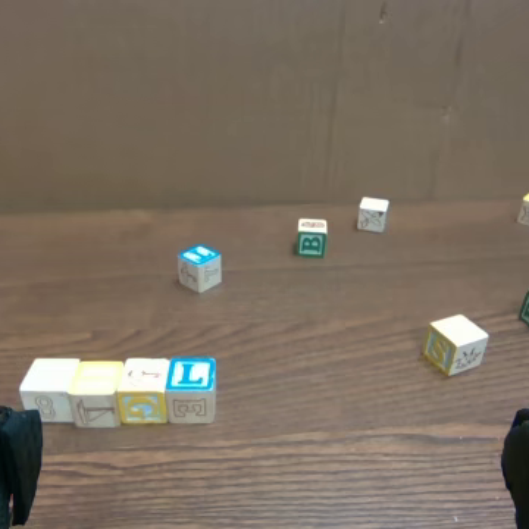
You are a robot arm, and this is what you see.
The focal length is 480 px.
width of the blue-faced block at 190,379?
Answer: 3.0 centimeters
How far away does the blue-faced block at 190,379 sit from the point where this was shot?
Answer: 30.1 centimeters
